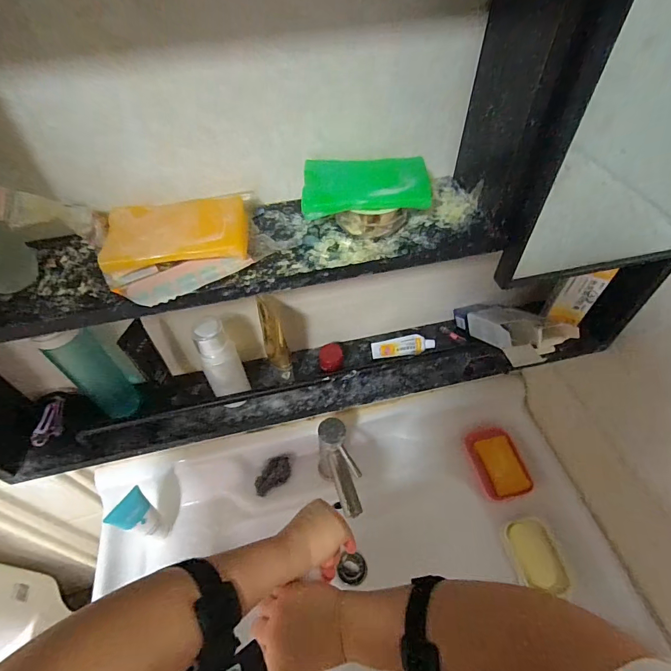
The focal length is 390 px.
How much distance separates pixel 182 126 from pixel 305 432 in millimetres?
559

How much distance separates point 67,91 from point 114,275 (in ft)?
0.459

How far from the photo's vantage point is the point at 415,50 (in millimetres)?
330

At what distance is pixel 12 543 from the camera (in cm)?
79.4

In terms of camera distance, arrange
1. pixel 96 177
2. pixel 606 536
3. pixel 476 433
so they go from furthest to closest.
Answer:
pixel 476 433, pixel 606 536, pixel 96 177

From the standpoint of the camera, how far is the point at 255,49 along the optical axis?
1.016ft

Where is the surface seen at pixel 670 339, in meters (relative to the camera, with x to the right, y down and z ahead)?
(0.412, 0.005, 0.481)

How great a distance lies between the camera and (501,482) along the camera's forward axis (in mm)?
738

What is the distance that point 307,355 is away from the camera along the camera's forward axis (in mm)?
553

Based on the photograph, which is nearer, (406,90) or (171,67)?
(171,67)

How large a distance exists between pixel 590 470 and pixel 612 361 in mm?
198

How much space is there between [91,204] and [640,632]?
91.1 cm

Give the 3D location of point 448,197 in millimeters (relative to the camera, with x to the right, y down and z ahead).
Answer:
(112, -137, 387)

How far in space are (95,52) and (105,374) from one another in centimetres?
32.8

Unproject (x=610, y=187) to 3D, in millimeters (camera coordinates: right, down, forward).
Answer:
(363, -196, 517)

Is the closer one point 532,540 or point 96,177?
point 96,177

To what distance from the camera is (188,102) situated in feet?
1.067

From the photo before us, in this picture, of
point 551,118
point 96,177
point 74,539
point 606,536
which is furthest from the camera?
point 74,539

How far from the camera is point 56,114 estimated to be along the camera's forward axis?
302 millimetres

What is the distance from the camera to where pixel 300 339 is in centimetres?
54.6

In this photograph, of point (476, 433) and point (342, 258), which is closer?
point (342, 258)

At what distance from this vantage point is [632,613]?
59.8 centimetres
